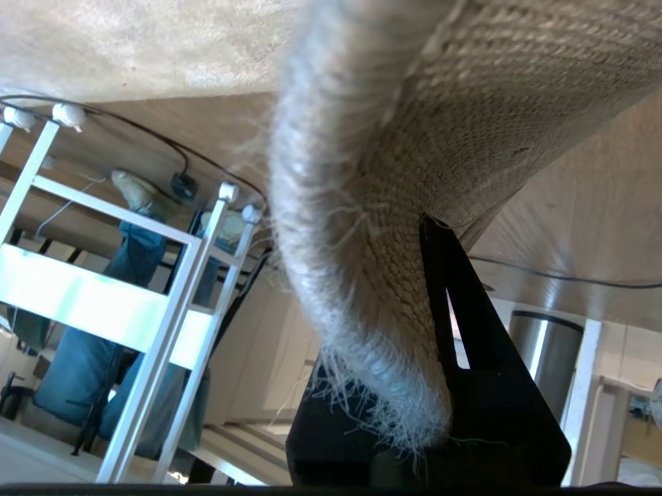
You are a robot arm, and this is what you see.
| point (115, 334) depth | 117.6 cm |
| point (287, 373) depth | 248.9 cm |
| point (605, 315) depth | 112.8 cm |
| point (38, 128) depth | 106.9 cm |
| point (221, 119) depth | 74.2 cm |
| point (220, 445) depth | 193.5 cm |
